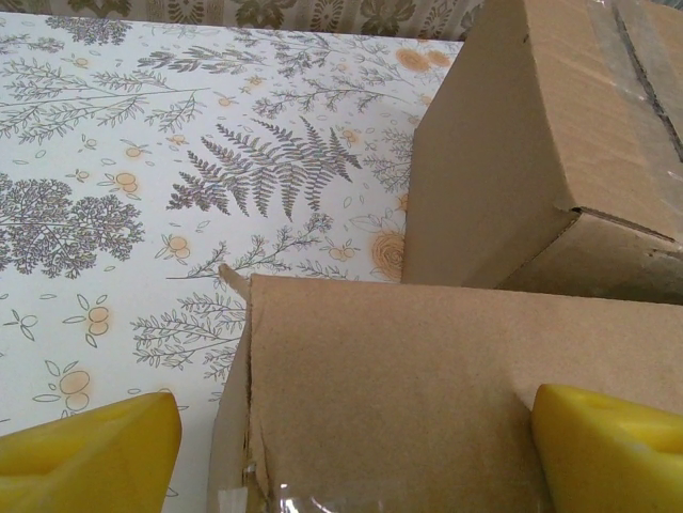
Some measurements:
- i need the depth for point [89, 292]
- Looks like 9.1 inches.
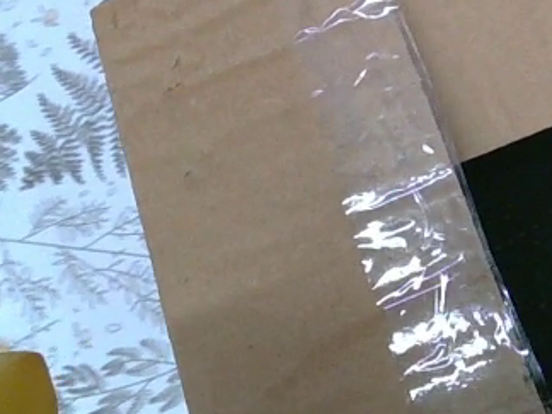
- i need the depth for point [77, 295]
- Looks like 14.2 inches.
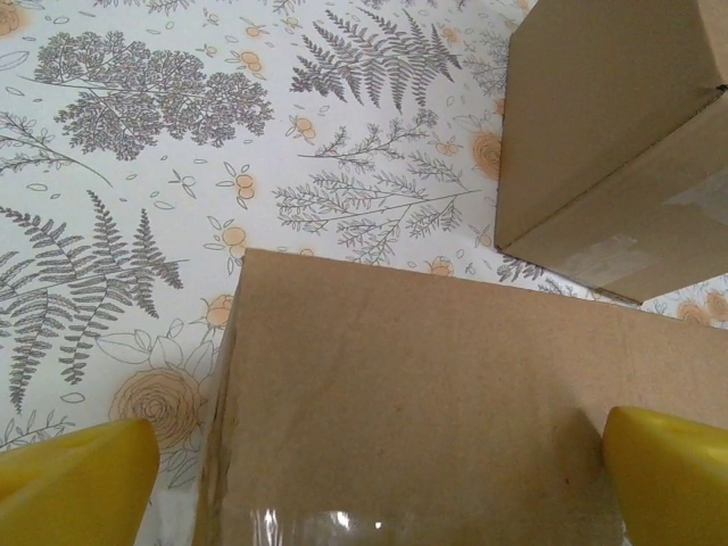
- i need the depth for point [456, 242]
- Looks like 12.2 inches.
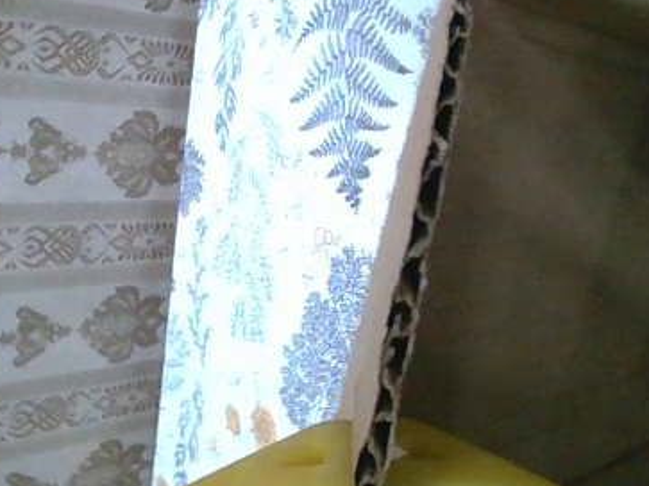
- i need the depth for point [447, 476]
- Looks like 3.0 inches.
